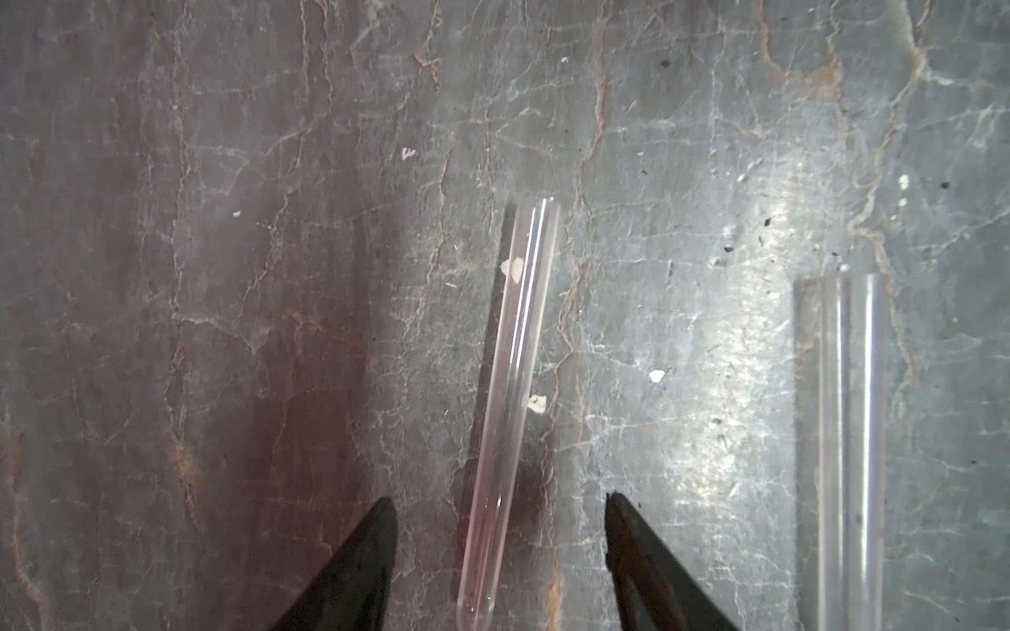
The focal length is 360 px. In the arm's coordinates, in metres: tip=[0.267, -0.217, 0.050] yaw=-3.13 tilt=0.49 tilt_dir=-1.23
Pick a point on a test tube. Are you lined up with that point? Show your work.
Test tube: at (534, 231)
Where the gripper would land: (521, 454)
Offset right in the image ≈ 0.006 m
Offset up in the image ≈ 0.079 m
Image right, in the arm's axes = (cos(yaw), sin(yaw)) = (cos(-3.13), sin(-3.13)) = (-1.000, -0.012)
Image up, in the arm's axes = (-sin(yaw), cos(yaw)) = (0.012, -1.000)
Move = offset right * image right + offset up * image up = 0.006 * (-1.000, -0.012) + 0.079 * (0.012, -1.000) = (-0.005, -0.079) m
New position = tip + move = (0.267, -0.217) + (-0.005, -0.079) = (0.262, -0.296) m
Length of the move = sqrt((-0.005)^2 + (-0.079)^2) = 0.079 m
Lined up (within 0.02 m)? 0.079 >= 0.02, so no
